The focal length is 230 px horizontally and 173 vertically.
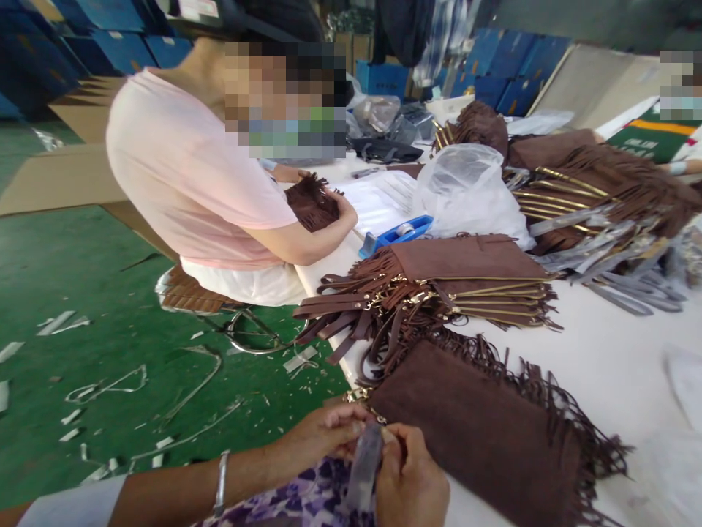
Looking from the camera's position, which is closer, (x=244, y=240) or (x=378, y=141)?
(x=244, y=240)

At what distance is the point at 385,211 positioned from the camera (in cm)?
74.3

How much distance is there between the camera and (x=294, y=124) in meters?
0.752

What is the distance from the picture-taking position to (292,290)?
678 mm

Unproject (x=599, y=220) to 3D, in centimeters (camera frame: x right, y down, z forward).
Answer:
(55.3, -13.0, 44.8)

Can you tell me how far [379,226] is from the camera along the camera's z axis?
66.0 cm

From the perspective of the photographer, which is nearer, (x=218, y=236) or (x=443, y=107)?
(x=218, y=236)

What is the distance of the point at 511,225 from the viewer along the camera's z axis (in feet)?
1.766

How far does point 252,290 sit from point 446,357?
20.03 inches

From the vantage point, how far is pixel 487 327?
445 millimetres

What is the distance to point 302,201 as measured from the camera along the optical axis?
28.12 inches

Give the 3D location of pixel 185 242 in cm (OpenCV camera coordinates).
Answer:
(-33.0, -5.6, 50.8)

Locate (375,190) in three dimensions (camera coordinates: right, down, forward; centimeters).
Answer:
(9.0, -35.1, 82.8)

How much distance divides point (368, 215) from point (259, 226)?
41.1cm

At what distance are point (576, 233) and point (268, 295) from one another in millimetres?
830

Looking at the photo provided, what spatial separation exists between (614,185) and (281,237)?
0.713 metres

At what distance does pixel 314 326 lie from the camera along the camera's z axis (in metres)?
0.437

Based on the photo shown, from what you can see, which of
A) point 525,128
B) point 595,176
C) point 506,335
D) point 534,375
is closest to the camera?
point 534,375

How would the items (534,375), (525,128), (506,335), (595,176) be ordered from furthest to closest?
(525,128) → (595,176) → (506,335) → (534,375)

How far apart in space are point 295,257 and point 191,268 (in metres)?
0.297

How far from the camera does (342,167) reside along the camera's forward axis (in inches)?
39.45

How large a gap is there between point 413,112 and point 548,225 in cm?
128.1

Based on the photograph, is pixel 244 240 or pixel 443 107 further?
pixel 443 107
